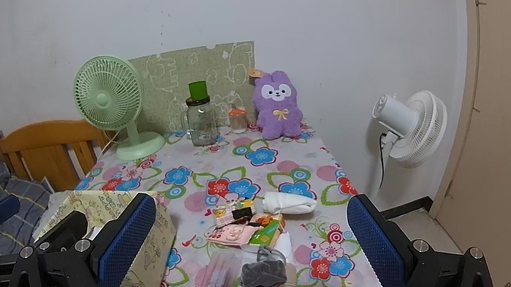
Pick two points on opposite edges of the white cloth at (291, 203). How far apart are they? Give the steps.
Real size ≈ 8.5 cm
Opposite edges: (262, 201), (316, 206)
Size in the image = √((316 − 262)² + (206 − 201)²) = 54 px
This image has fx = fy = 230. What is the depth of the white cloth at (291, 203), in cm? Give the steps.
Depth = focal length × real size / size in the image = 230 × 8.5 / 54 = 36.2 cm
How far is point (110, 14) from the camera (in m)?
0.618
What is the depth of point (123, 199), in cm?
33.4
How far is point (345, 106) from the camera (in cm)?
81.9
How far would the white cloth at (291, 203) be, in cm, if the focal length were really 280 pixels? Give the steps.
Depth = focal length × real size / size in the image = 280 × 8.5 / 54 = 44.1 cm
